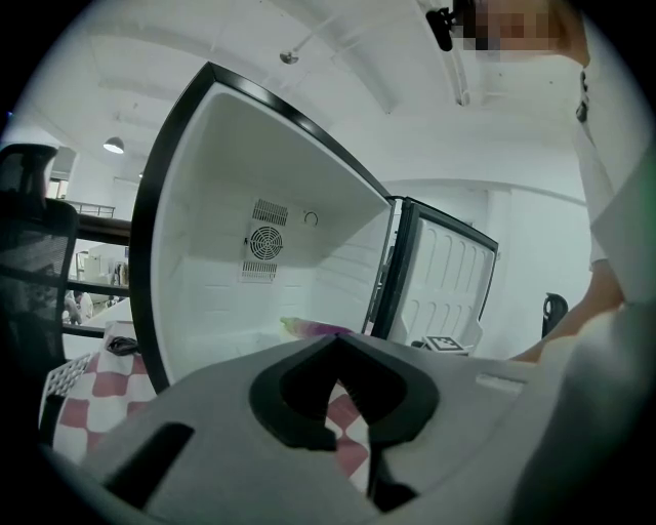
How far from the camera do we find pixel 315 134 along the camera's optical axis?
0.167 meters

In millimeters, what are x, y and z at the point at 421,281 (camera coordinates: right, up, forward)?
(223, -48, 347)

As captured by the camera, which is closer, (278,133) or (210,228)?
(278,133)

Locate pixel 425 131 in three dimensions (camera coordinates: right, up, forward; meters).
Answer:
(1.361, 1.873, 1.616)

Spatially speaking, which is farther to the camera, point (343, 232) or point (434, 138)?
point (434, 138)

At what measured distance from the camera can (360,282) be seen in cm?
39.8

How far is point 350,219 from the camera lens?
42.2 centimetres

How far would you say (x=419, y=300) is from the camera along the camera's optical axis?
1.158ft

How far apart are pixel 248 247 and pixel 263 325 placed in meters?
0.230

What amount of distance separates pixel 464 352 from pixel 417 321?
6.95 inches

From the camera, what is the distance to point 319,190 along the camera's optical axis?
31.0 centimetres

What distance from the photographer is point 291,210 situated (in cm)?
39.0

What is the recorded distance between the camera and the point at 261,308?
0.394 metres

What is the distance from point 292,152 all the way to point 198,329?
1.365ft

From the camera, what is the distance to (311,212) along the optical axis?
434 mm

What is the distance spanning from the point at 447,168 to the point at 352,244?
2.045 m

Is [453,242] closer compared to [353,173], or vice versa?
[353,173]
